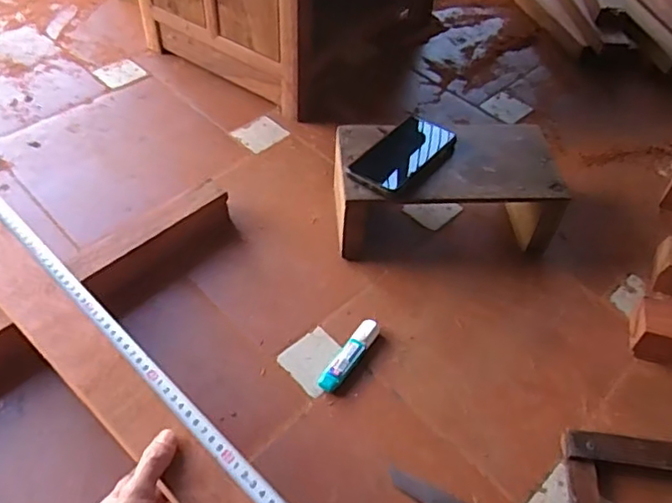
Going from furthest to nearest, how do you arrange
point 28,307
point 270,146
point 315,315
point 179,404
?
point 270,146
point 315,315
point 28,307
point 179,404

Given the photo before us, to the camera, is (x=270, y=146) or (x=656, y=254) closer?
(x=656, y=254)

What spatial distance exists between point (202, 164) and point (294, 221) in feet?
0.631

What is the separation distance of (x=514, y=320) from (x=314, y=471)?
312mm

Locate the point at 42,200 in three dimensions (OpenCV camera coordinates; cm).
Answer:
(-43.2, -7.6, 86.4)

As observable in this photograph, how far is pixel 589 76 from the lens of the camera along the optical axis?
111.5 cm

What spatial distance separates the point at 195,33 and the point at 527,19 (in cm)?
70.9

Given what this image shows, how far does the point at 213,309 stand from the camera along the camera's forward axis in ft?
2.439

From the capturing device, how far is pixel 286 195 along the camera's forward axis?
88.7cm

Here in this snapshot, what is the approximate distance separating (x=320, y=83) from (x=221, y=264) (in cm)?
37.5

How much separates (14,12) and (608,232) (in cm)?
119.4

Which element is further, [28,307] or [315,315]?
[315,315]

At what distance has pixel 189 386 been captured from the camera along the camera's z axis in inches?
26.19

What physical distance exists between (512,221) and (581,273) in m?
0.118

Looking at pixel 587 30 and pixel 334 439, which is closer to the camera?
pixel 334 439

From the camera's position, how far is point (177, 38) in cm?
107.3

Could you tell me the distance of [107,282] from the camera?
716 mm

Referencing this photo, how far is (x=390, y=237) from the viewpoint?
0.837 metres

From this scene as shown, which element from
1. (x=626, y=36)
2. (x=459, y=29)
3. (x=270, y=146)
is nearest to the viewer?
(x=270, y=146)

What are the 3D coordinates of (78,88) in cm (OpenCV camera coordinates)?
(-45.5, -28.9, 103.7)

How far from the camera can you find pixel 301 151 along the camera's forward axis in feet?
3.133

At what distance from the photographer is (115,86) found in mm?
1051

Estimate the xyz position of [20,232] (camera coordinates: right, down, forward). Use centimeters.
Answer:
(-32.1, -1.9, 59.8)
